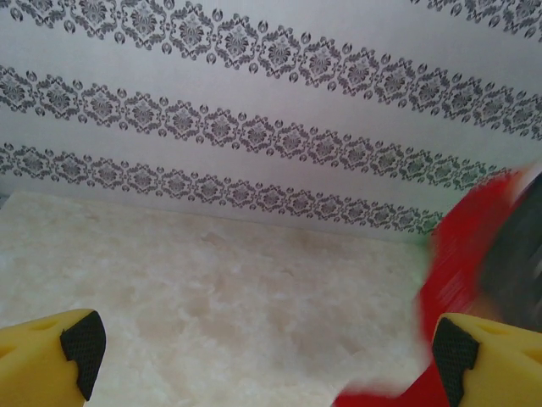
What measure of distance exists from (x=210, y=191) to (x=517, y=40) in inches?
20.59

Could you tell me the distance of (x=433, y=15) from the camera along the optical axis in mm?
432

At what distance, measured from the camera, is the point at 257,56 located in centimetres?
45.9

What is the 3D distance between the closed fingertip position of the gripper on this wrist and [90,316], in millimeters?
48

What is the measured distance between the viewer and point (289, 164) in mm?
592

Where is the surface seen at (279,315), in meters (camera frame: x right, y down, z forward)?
(0.024, 0.182, 0.554)

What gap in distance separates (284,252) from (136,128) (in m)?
0.35

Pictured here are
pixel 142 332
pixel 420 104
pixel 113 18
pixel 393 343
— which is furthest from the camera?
pixel 393 343

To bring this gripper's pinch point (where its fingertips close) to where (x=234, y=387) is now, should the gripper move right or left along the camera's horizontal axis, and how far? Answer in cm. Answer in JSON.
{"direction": "left", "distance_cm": 4.4}

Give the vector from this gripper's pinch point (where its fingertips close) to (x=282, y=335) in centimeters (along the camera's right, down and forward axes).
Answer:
(2.6, 17.1, 43.7)

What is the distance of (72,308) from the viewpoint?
1.575 feet

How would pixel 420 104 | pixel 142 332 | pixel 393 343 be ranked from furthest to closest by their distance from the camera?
pixel 393 343, pixel 420 104, pixel 142 332

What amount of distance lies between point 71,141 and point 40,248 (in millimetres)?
180

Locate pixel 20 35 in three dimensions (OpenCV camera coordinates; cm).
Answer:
(-31.3, -21.9, 42.2)

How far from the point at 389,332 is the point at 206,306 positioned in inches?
12.68

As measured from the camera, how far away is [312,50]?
457 mm

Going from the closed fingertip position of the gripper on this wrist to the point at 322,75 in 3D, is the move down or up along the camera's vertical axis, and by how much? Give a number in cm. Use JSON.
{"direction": "up", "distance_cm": 22.4}

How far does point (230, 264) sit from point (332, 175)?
246mm

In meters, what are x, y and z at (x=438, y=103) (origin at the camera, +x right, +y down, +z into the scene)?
(0.273, -0.161, 0.521)

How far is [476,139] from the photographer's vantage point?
571 mm

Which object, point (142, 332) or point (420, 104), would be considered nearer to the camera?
point (142, 332)

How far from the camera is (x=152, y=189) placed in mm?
616

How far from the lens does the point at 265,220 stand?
27.08 inches

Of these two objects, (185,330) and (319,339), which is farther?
(319,339)

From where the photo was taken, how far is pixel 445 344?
89mm

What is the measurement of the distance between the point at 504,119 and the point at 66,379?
67.0 centimetres
